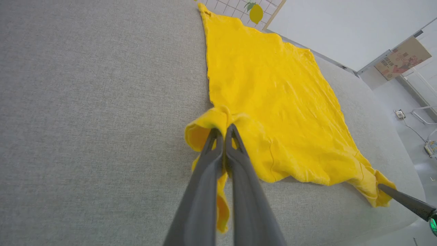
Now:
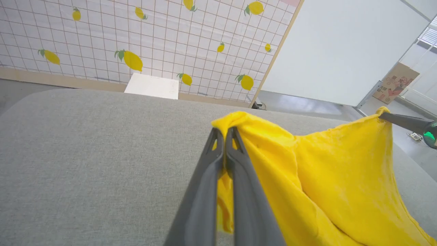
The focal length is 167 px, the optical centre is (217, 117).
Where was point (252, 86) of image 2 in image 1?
[260, 20]
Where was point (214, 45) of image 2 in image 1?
out of view
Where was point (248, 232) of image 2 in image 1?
on the gripper
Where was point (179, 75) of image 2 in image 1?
out of view
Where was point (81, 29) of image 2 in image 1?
out of view
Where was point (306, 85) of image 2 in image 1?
[315, 36]
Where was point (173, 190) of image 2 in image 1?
[168, 53]
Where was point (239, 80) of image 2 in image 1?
[248, 9]
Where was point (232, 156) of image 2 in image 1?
on the gripper
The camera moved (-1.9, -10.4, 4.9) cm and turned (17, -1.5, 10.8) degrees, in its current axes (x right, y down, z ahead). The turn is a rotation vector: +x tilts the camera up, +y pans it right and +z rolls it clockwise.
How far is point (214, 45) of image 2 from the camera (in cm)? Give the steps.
Match in image 1: out of view, so can't triangulate
Estimated depth ~ 77.6 cm
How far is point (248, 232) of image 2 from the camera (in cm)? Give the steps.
Match in image 1: it moves with the camera, so can't triangulate
Estimated depth ~ 5.1 cm
